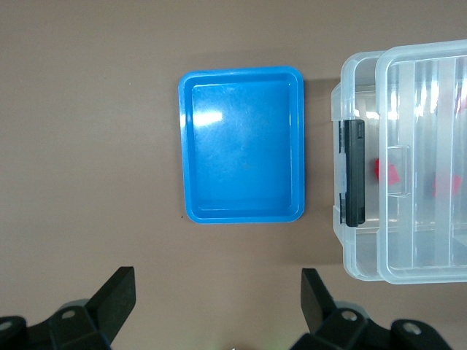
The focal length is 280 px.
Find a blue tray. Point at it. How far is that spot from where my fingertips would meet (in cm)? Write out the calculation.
Where the fingertips would meet: at (218, 285), depth ≈ 16.4 cm
Blue tray: at (242, 114), depth ≈ 63.1 cm
Forward = object depth - fingertip depth = 63.1 - 16.4 = 46.7 cm
Right of the fingertips ≈ 2.6 cm
Down from the fingertips ≈ -20.3 cm
Distance = √(forward² + right² + down²) = √(46.7² + 2.6² + (-20.3)²) = 51.0 cm
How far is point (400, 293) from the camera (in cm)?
67.2
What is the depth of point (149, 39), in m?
0.62
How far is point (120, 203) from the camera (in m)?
0.67
